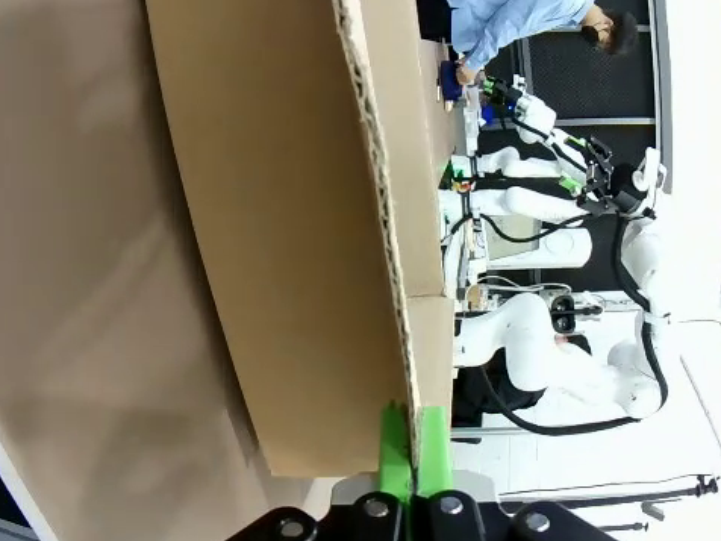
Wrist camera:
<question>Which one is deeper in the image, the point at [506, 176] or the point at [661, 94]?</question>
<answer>point at [661, 94]</answer>
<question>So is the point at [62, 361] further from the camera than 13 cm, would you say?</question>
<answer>Yep</answer>
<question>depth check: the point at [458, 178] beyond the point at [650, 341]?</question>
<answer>Yep</answer>
